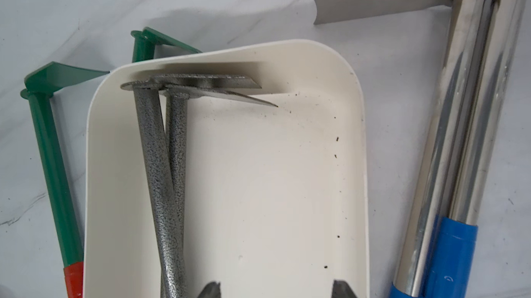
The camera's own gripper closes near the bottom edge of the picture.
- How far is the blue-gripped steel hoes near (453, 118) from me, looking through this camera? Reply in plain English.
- In this image, the depth of the blue-gripped steel hoes near (453, 118) is roughly 21 cm.
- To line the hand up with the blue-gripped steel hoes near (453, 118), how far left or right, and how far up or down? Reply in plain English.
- Before approaching the blue-gripped steel hoes near (453, 118), the arm must first move 14 cm to the right and 2 cm up.
